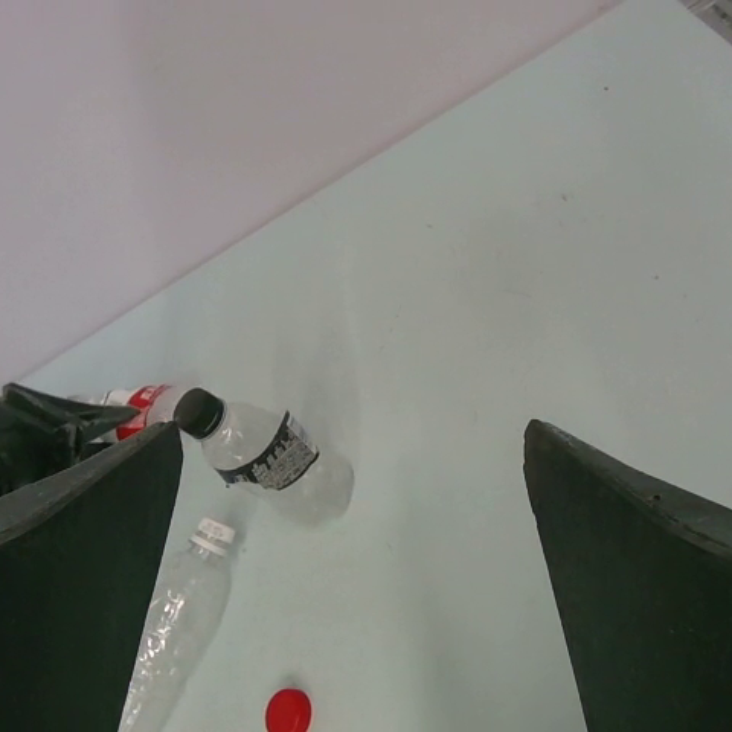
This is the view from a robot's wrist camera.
The Euclidean distance from the gripper fingertips to the black cap at (200, 410) is 9.7 inches.
The lateral correction needed for the white cap at (211, 534) is to the left.
The remaining forward travel before the fingers are even with the white cap at (211, 534) is 4.7 inches.
The lateral shift required before the jaws line up with the small round red plastic cap at (288, 709) is 1.7 inches left.
The left/right displacement of the labelled bottle at (258, 449) relative to the tool tip is 2.4 inches left.
